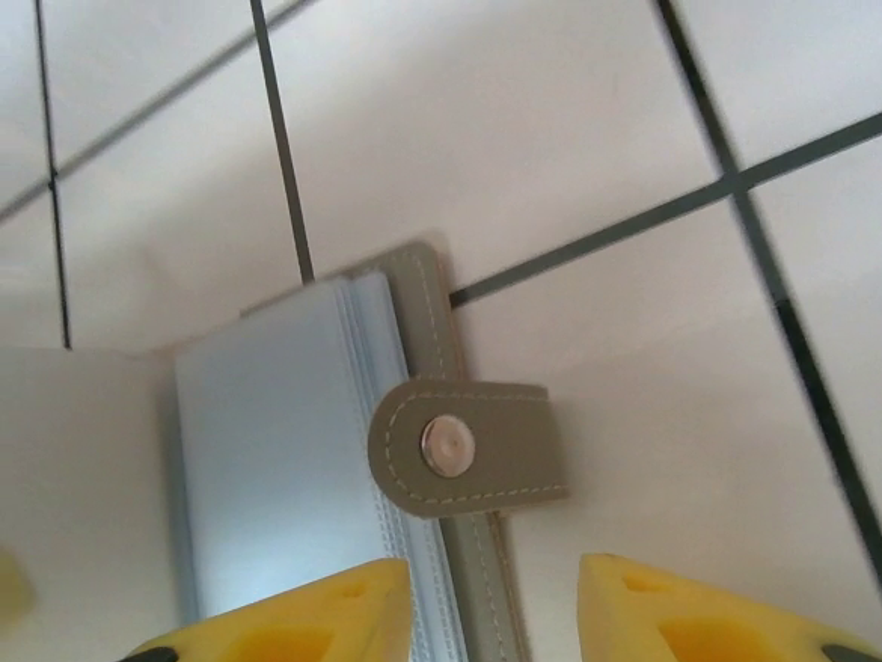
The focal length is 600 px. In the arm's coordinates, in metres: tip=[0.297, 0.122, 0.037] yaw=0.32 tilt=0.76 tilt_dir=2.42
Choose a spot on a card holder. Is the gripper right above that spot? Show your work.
Card holder: at (483, 605)
Spot straight below the gripper: (553, 563)
Gap right in the image ≈ -0.014 m
Gap up in the image ≈ -0.008 m
Image right, in the arm's axes = (cos(yaw), sin(yaw)) = (cos(0.32), sin(0.32)) = (0.949, 0.315)
Image up, in the arm's axes = (-sin(yaw), cos(yaw)) = (-0.315, 0.949)
Move = gap right × image right + gap up × image up = -0.014 × (0.949, 0.315) + (-0.008) × (-0.315, 0.949) = (-0.011, -0.012) m
Target = tip + move = (0.297, 0.122) + (-0.011, -0.012) = (0.286, 0.110) m
Distance to move = √((-0.011)² + (-0.012)²) = 0.016 m
Lined up (within 0.02 m)? 0.016 < 0.02, so yes
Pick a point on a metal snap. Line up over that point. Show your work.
Metal snap: at (447, 444)
Spot straight below the gripper: (553, 563)
Gap right in the image ≈ -0.006 m
Gap up in the image ≈ 0.022 m
Image right, in the arm's axes = (cos(yaw), sin(yaw)) = (cos(0.32), sin(0.32)) = (0.949, 0.315)
Image up, in the arm's axes = (-sin(yaw), cos(yaw)) = (-0.315, 0.949)
Move = gap right × image right + gap up × image up = -0.006 × (0.949, 0.315) + 0.022 × (-0.315, 0.949) = (-0.013, 0.019) m
Target = tip + move = (0.297, 0.122) + (-0.013, 0.019) = (0.284, 0.141) m
Distance to move = √((-0.013)² + 0.019²) = 0.023 m
Already lined up (within 0.02 m)? 0.023 ≥ 0.02, so no
